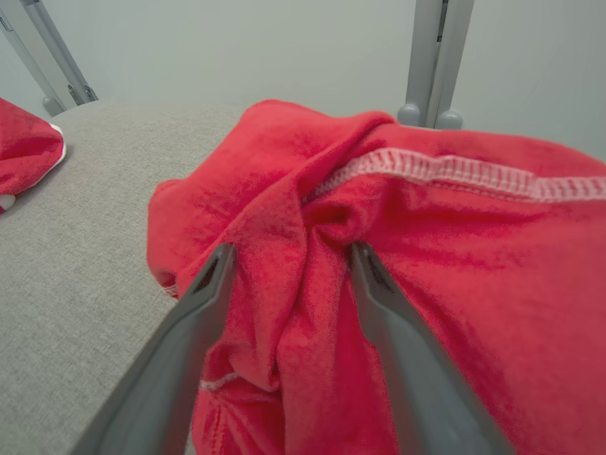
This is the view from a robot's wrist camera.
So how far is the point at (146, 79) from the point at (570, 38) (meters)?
approx. 0.902 m
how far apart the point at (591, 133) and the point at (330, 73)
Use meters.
approx. 0.426 m
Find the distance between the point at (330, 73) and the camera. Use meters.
approx. 0.600 m
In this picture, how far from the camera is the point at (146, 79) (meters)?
approx. 0.829 m
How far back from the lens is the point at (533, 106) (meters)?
approx. 0.489 m
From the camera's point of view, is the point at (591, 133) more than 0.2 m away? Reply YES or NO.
YES
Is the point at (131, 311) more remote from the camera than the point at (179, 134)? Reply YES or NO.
NO
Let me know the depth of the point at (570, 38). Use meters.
approx. 0.415 m
